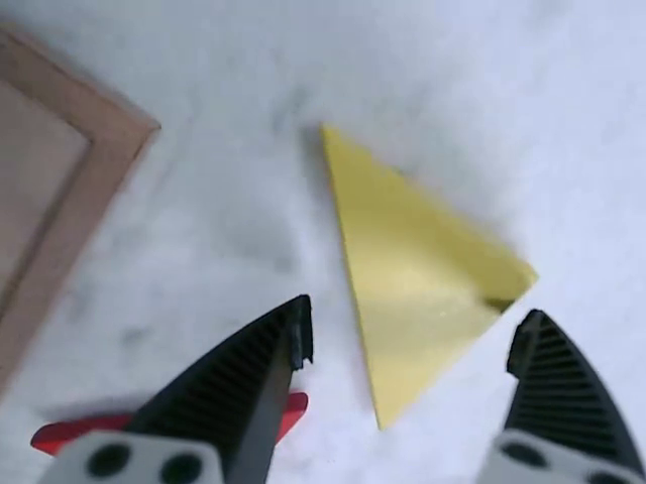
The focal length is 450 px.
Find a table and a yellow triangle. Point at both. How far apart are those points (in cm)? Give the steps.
Table: pixel (455, 81), depth ≈ 10.9 cm
Yellow triangle: pixel (414, 263), depth ≈ 12.7 cm
Gap across the image ≈ 4.5 cm
Depth gap = 12.7 - 10.9 = 1.8 cm
Distance = sqrt(gap across the image^2 + depth gap^2) = sqrt(4.5^2 + 1.8^2) = 4.8 cm
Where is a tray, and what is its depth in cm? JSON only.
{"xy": [108, 151], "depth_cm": 11.6}
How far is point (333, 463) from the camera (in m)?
0.166
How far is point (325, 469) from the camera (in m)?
0.168
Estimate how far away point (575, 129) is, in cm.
11.3
